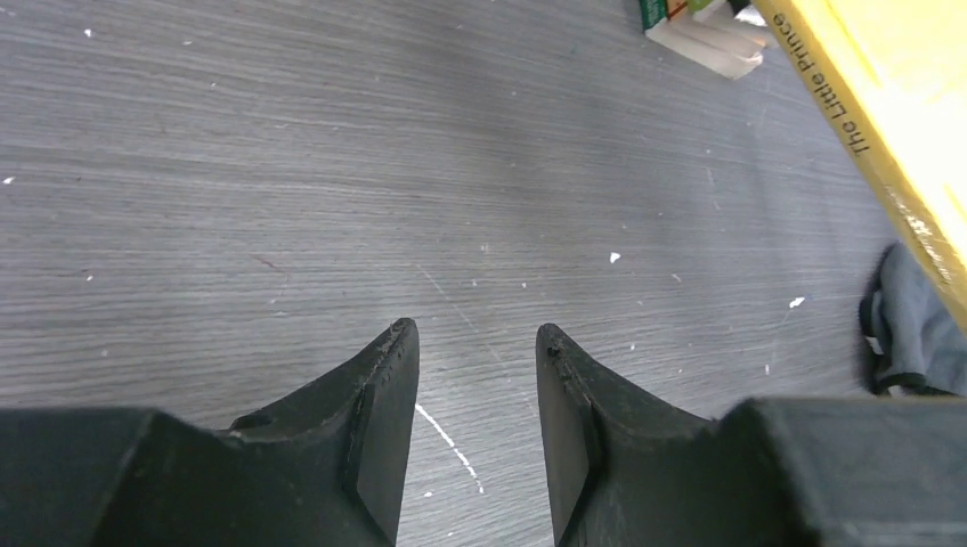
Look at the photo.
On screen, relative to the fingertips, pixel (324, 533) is lower.
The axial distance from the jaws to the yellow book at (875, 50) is 61 millimetres.
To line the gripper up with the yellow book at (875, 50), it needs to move 118 millimetres to the right.
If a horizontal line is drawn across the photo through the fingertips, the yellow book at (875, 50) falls above it.
